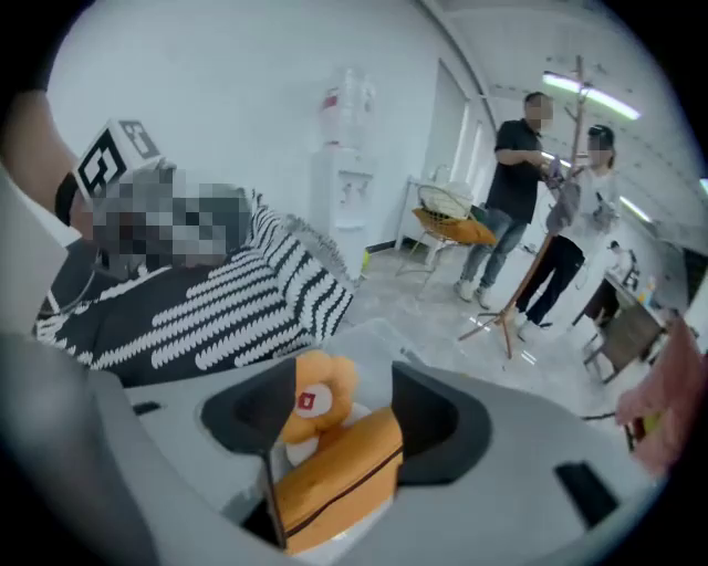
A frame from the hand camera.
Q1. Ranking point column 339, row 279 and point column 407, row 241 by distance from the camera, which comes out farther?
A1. Point column 407, row 241.

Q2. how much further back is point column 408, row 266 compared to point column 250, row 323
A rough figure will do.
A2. 117 centimeters.

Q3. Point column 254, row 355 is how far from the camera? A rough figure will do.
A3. 43 centimeters.

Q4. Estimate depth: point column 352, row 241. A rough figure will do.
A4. 104 centimeters.

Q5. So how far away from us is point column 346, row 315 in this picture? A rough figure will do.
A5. 102 centimeters.

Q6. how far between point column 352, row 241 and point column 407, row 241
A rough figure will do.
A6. 123 centimeters.

